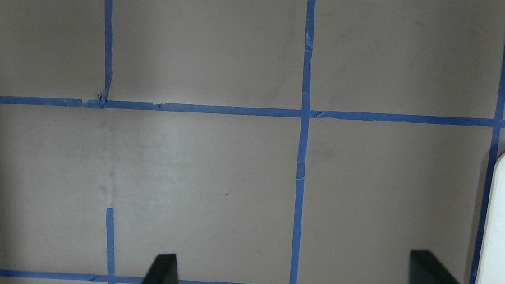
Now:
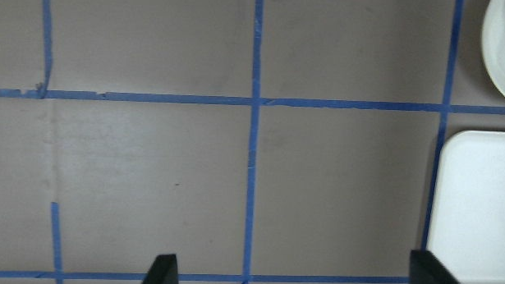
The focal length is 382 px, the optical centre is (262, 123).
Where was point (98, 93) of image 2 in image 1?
[154, 103]
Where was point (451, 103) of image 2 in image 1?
[504, 118]
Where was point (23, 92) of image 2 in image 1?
[84, 101]
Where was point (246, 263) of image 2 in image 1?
[293, 274]
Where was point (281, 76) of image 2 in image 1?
[331, 89]
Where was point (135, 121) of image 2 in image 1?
[189, 131]
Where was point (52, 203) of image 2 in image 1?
[108, 209]
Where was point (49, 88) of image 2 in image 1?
[109, 98]
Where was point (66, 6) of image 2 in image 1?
[128, 21]
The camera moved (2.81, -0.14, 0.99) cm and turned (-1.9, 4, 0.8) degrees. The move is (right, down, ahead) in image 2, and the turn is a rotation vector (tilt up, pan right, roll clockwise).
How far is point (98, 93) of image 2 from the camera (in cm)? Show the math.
In image 1: (154, 103)
Lens distortion: small
Without the rotation = (154, 103) rotated by (1.9, -4, -0.8) degrees = (124, 91)
Shift in x = 124 - 98 = 26 px
Pixels from centre = 124 - 262 = -138 px
Depth = (focal length * move right - pixels from centre * move ahead) / shift = (382 * 2.81 - (-138) * 0.99) / 26 = (1073.42 - (-136.62)) / 26 = 1210.04 / 26 = 46.5 cm
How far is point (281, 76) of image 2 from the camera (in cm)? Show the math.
In image 1: (331, 89)
Lens distortion: small
Without the rotation = (331, 89) rotated by (1.9, -4, -0.8) degrees = (303, 76)
Shift in x = 303 - 281 = 22 px
Pixels from centre = 303 - 262 = 41 px
Depth = (focal length * move right - pixels from centre * move ahead) / shift = (382 * 2.81 - 41 * 0.99) / 22 = (1073.42 - 40.59) / 22 = 1032.83 / 22 = 46.9 cm
